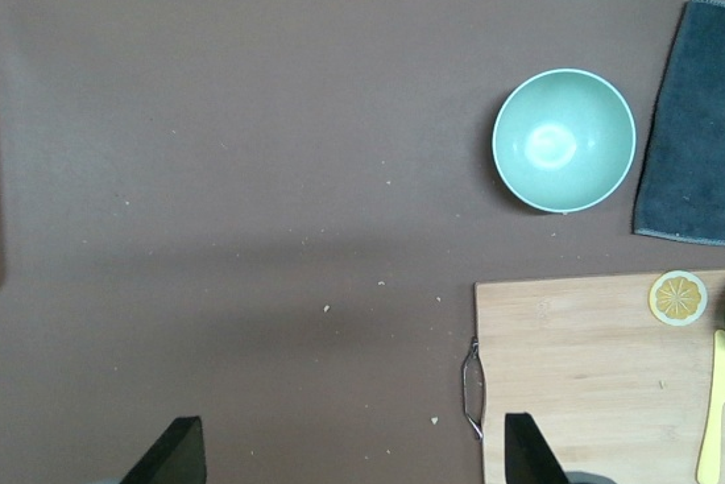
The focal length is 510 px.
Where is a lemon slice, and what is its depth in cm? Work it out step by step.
Location: (678, 293)
Opposite edges: (649, 298), (707, 298)
Size in the image = 707 - 649 = 58 px
Real size ≈ 5.9 cm
Distance = focal length · real size / size in the image = 510 · 5.9 / 58 = 51.9 cm
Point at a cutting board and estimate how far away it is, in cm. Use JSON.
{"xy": [613, 383], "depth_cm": 53.7}
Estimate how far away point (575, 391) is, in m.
0.540
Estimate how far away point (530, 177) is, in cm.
51.3
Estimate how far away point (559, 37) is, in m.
0.517
